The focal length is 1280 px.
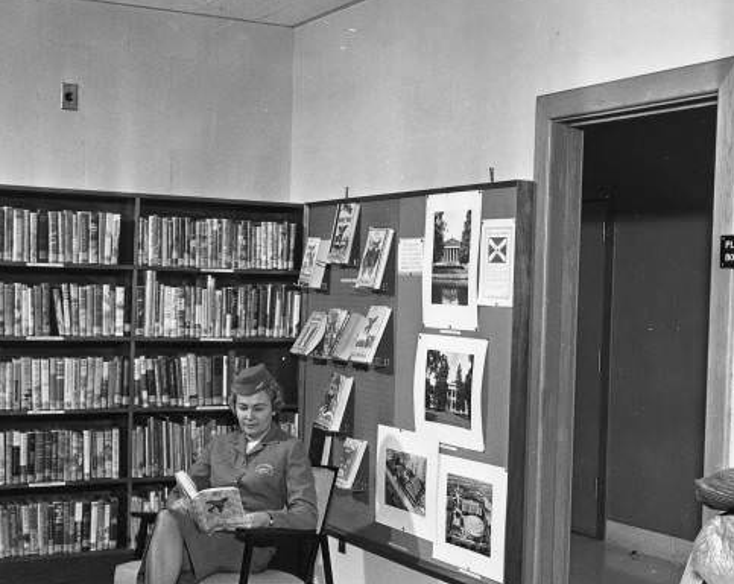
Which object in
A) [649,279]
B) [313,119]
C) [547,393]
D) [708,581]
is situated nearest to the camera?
[708,581]

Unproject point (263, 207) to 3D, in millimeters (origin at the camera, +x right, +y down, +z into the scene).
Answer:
(-582, -474, 7288)

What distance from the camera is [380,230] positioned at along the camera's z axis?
6.25m

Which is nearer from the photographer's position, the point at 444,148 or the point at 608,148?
the point at 444,148

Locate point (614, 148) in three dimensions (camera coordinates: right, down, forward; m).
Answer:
(1.72, -0.99, 8.91)

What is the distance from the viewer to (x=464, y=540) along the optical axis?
17.8 ft

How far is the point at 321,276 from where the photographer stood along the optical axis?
22.2ft

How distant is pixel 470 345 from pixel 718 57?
5.55 feet

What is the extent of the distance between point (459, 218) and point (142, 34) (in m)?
2.44

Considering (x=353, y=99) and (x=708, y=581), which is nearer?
(x=708, y=581)

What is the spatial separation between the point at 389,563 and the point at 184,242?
207 centimetres

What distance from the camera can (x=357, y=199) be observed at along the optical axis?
647 cm

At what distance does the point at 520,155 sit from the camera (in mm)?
5343

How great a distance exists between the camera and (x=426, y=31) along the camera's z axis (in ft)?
20.0

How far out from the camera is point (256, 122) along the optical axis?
7352 millimetres

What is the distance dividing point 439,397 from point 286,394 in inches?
70.0

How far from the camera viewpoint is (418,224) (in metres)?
5.91

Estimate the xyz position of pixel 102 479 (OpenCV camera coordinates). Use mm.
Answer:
(-1372, 975, 6638)

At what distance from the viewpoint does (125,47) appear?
700 cm

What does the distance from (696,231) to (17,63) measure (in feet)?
14.3

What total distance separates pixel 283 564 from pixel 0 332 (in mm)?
1894

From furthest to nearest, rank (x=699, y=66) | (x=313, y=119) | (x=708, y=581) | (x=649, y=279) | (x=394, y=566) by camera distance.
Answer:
(x=649, y=279) > (x=313, y=119) > (x=394, y=566) > (x=699, y=66) > (x=708, y=581)

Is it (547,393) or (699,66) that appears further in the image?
(547,393)
